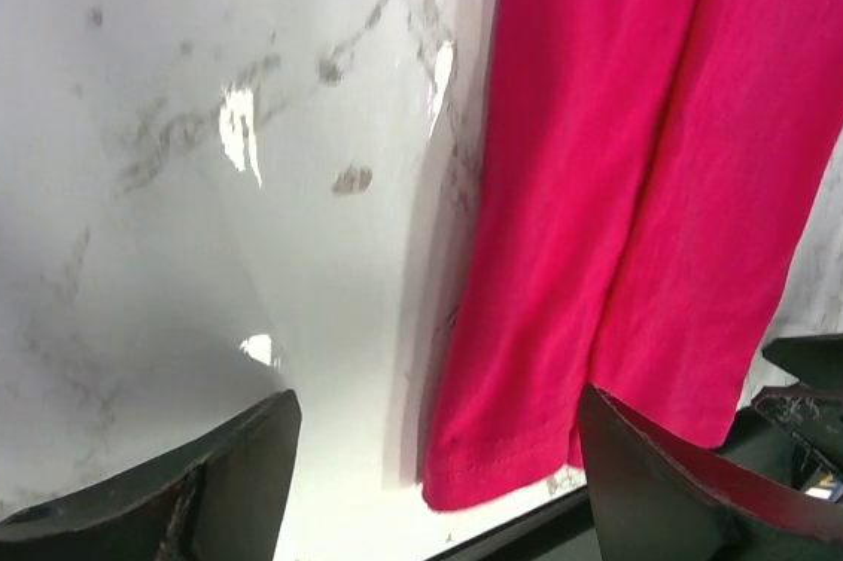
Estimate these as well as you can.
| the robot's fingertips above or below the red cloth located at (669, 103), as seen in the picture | below |
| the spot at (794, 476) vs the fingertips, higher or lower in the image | lower |
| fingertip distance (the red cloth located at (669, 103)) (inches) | 5 |
